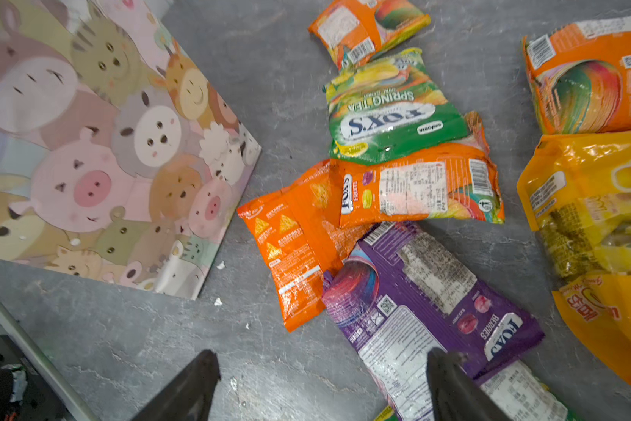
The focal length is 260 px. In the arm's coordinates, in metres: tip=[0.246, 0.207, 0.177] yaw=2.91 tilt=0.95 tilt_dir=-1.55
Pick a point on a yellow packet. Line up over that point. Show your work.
Yellow packet: pixel (596, 205)
Spot straight below the gripper: (370, 356)
Offset right in the image: about 0.163 m
Offset up in the image: about 0.086 m
Image right, in the arm's axes = (cos(yaw), sin(yaw)) = (cos(2.91), sin(2.91)) = (-0.973, 0.230)
Image up, in the arm's axes = (-sin(yaw), cos(yaw)) = (-0.230, -0.973)
Move = offset right * image right + offset up * image up = 0.163 * (-0.973, 0.230) + 0.086 * (-0.230, -0.973) = (-0.178, -0.046) m
Goal = tip + move = (0.246, 0.207) + (-0.178, -0.046) = (0.068, 0.161) m
Length of the move = sqrt((-0.178)^2 + (-0.046)^2) = 0.184 m
Lined up to begin with (within 0.02 m)? 0.184 >= 0.02, so no
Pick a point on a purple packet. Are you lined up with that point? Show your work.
Purple packet: pixel (418, 296)
Spot straight below the gripper: (370, 356)
Offset right in the image: about 0.044 m
Offset up in the image: about 0.041 m
Image right, in the arm's axes = (cos(yaw), sin(yaw)) = (cos(2.91), sin(2.91)) = (-0.973, 0.230)
Image up, in the arm's axes = (-sin(yaw), cos(yaw)) = (-0.230, -0.973)
Move = offset right * image right + offset up * image up = 0.044 * (-0.973, 0.230) + 0.041 * (-0.230, -0.973) = (-0.052, -0.030) m
Goal = tip + move = (0.246, 0.207) + (-0.052, -0.030) = (0.194, 0.177) m
Length of the move = sqrt((-0.052)^2 + (-0.030)^2) = 0.060 m
Lined up (within 0.02 m)? 0.060 >= 0.02, so no
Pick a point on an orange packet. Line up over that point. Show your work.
Orange packet: pixel (292, 252)
Spot straight below the gripper: (370, 356)
Offset right in the image: about -0.070 m
Offset up in the image: about 0.090 m
Image right, in the arm's axes = (cos(yaw), sin(yaw)) = (cos(2.91), sin(2.91)) = (-0.973, 0.230)
Image up, in the arm's axes = (-sin(yaw), cos(yaw)) = (-0.230, -0.973)
Move = offset right * image right + offset up * image up = -0.070 * (-0.973, 0.230) + 0.090 * (-0.230, -0.973) = (0.047, -0.104) m
Goal = tip + move = (0.246, 0.207) + (0.047, -0.104) = (0.293, 0.103) m
Length of the move = sqrt(0.047^2 + (-0.104)^2) = 0.114 m
Lined up to begin with (within 0.02 m)? 0.114 >= 0.02, so no
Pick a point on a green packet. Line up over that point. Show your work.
Green packet: pixel (390, 118)
Spot straight below the gripper: (370, 356)
Offset right in the image: about 0.043 m
Offset up in the image: about 0.210 m
Image right, in the arm's axes = (cos(yaw), sin(yaw)) = (cos(2.91), sin(2.91)) = (-0.973, 0.230)
Image up, in the arm's axes = (-sin(yaw), cos(yaw)) = (-0.230, -0.973)
Move = offset right * image right + offset up * image up = 0.043 * (-0.973, 0.230) + 0.210 * (-0.230, -0.973) = (-0.090, -0.194) m
Goal = tip + move = (0.246, 0.207) + (-0.090, -0.194) = (0.156, 0.013) m
Length of the move = sqrt((-0.090)^2 + (-0.194)^2) = 0.214 m
Lined up to begin with (within 0.02 m)? 0.214 >= 0.02, so no
